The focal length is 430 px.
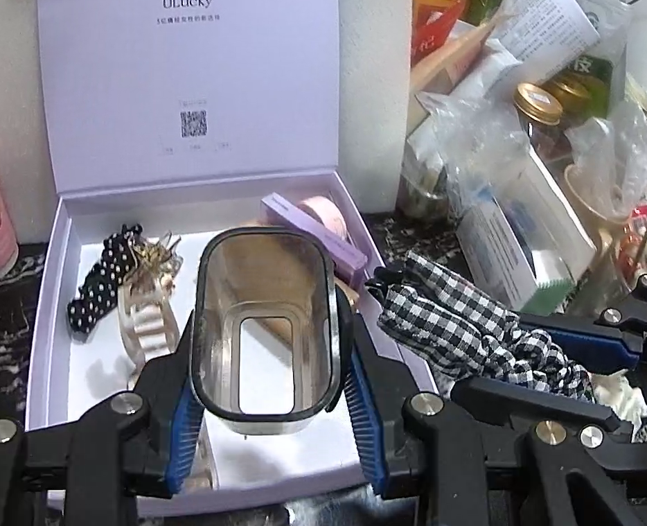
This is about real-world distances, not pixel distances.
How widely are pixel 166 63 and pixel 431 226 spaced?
0.911 ft

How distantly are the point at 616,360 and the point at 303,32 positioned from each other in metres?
0.285

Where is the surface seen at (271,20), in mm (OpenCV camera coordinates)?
(-34, -174, 269)

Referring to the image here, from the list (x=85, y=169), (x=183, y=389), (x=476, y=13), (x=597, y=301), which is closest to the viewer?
(x=183, y=389)

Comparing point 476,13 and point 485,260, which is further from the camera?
point 476,13

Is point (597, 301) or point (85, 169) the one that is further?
point (597, 301)

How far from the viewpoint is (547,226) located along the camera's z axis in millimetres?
299

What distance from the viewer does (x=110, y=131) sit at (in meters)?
0.270

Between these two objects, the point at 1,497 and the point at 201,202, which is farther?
the point at 201,202

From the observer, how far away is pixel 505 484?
0.074 meters

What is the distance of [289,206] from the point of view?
12.28 inches

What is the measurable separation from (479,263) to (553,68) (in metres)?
0.240

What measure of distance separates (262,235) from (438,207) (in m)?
0.290

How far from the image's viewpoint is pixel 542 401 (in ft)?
0.365

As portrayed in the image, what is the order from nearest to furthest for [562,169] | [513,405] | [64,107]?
[513,405] → [64,107] → [562,169]

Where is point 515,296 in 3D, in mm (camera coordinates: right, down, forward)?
(145, 28, 298)

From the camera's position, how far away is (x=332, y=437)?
25.9cm

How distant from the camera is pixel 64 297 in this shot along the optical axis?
262 millimetres

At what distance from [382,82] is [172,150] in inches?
6.83

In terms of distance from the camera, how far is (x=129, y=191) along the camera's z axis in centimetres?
29.5

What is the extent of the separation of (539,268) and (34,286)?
0.391m

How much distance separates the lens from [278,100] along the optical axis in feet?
0.982

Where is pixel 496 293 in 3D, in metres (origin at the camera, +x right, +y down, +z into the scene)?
(0.141, 0.027, 0.326)
